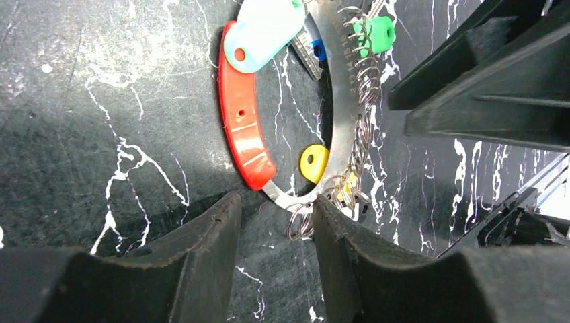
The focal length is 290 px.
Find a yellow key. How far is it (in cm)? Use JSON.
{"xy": [315, 154], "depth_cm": 17.7}
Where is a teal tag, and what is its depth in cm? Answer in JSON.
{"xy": [269, 23], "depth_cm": 13.5}
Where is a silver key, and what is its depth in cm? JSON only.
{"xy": [302, 46], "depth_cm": 15.5}
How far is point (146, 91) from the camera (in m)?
0.120
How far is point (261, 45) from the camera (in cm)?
13.4
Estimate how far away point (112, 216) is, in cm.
11.9
